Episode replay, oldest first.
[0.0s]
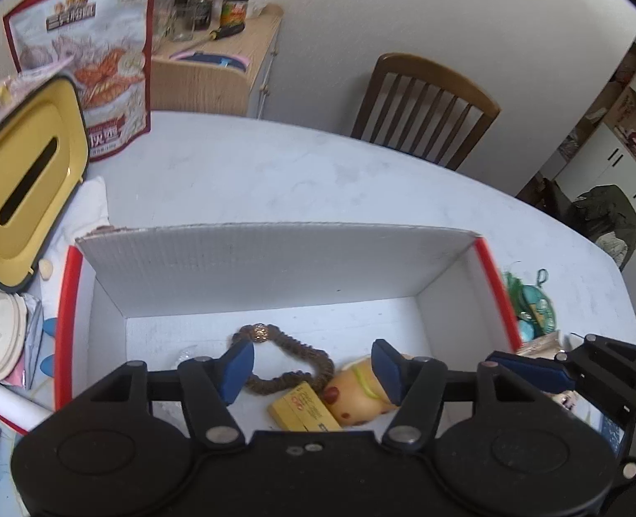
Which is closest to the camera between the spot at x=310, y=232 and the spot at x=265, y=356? the spot at x=310, y=232
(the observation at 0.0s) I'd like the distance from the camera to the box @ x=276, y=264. 19.7 cm
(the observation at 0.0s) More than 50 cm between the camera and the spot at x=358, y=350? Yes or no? no
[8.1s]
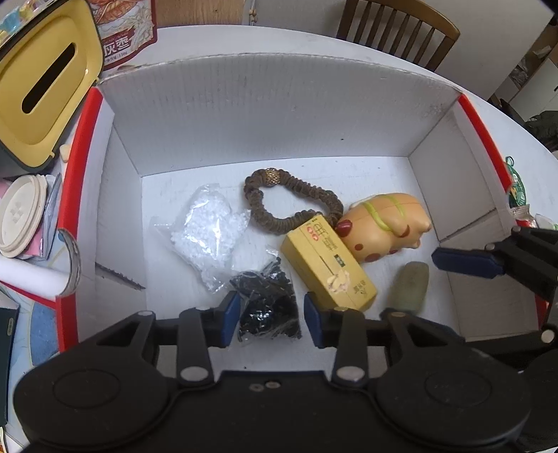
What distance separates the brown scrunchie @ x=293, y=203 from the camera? 21.6 cm
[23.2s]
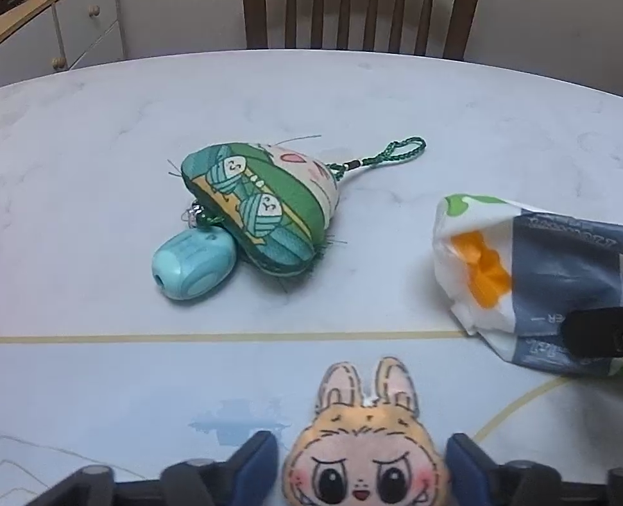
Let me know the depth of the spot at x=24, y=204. 26.2 cm
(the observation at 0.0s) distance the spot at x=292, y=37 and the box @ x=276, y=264 89.5 cm
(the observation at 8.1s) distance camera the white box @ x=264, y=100 16.3 cm
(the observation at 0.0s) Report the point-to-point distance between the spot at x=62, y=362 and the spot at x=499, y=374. 17.6 cm
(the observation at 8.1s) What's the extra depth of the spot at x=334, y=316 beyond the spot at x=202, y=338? 2.9 cm
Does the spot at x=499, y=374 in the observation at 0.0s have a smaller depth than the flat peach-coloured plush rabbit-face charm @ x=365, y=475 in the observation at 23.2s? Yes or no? yes
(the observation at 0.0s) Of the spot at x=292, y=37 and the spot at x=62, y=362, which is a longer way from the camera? the spot at x=292, y=37
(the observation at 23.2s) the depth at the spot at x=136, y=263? 22.2 cm
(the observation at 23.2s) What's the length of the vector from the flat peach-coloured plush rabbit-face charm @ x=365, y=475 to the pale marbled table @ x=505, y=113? 30.2 cm
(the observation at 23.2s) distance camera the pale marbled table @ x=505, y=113 33.5 cm
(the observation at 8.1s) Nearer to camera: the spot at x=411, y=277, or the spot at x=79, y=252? the spot at x=79, y=252
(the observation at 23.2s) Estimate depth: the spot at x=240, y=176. 20.1 cm
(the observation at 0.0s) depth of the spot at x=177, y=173 31.0 cm
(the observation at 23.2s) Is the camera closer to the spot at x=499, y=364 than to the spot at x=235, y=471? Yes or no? no
